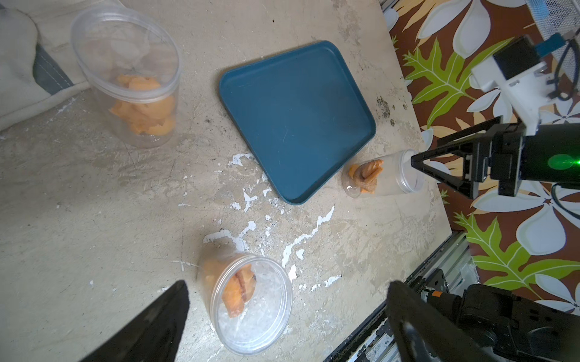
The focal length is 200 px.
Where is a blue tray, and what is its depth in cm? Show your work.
Position in the image: (293, 100)
Edge pixels: (270, 58), (336, 171)
Apparent size = √((336 - 270)² + (171 - 58)²) = 131 px
Physical size ≈ 22.3 cm
Depth = focal length · physical size / apparent size = 200 · 22.3 / 131 = 34.0 cm
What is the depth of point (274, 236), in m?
0.304
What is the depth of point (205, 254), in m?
0.252
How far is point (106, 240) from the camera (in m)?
0.208
